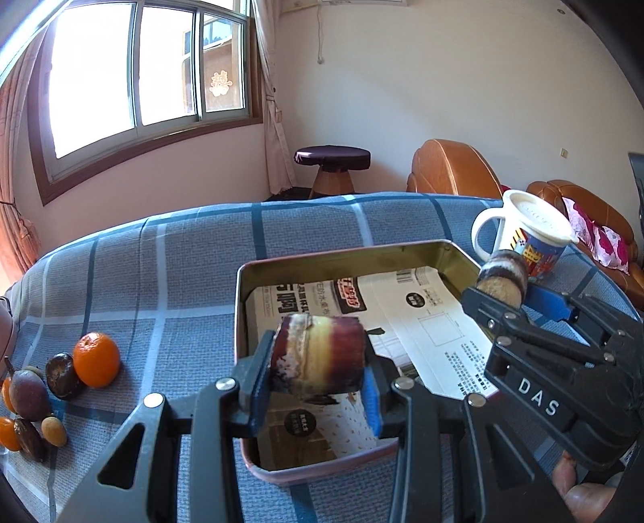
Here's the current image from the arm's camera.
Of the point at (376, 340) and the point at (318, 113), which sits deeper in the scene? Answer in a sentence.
The point at (318, 113) is further.

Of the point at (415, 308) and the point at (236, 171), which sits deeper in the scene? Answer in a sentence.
The point at (236, 171) is further.

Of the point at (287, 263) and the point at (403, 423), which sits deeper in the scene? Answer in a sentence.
The point at (287, 263) is further.

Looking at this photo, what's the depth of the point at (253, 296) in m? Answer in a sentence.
I'd estimate 0.204 m.

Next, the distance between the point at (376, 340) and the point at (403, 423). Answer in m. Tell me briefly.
About 0.120 m, straight-line.

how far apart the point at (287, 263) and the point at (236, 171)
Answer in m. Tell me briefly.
Roughly 1.820 m.

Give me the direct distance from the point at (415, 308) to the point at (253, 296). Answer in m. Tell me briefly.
0.142 m or so.

